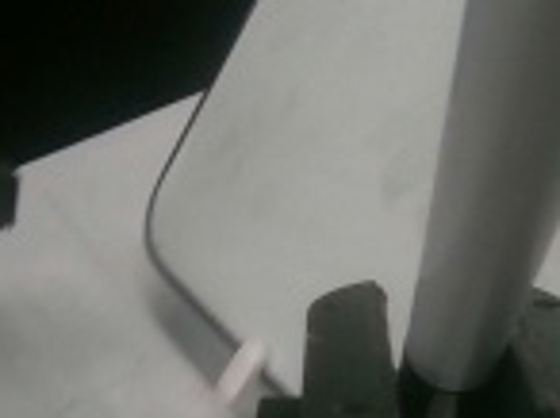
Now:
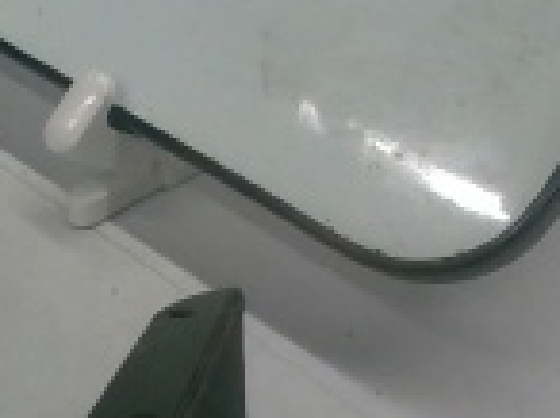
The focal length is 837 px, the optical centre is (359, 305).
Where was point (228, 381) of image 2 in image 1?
on the gripper
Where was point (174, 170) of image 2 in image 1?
out of view
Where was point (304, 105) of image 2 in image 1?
out of view
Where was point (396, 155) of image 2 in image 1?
out of view
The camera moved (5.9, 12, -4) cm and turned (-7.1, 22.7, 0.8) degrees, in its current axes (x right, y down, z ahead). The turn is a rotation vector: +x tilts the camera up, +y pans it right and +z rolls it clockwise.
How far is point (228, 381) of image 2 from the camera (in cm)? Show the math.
In image 1: it moves with the camera, so can't triangulate
Depth by eye ≈ 9.1 cm
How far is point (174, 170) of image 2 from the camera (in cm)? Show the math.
In image 1: out of view, so can't triangulate
Depth by eye ≈ 22.9 cm
